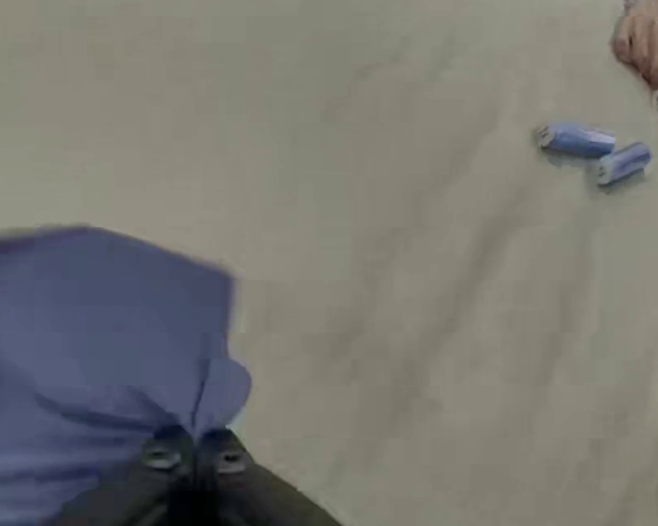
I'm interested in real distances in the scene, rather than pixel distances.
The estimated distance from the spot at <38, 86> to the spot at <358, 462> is 31.3 cm.
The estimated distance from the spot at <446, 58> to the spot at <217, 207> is 22.6 cm.
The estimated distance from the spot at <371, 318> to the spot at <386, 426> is 5.1 cm.
